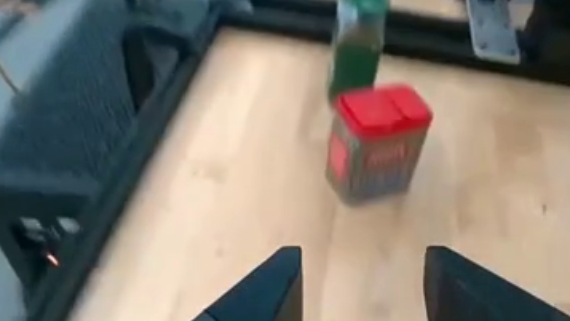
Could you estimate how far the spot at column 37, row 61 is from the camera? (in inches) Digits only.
75.8
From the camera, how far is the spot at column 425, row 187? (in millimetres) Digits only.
435
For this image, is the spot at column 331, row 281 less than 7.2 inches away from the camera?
no
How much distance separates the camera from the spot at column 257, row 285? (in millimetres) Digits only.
86
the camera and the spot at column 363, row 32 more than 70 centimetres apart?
no
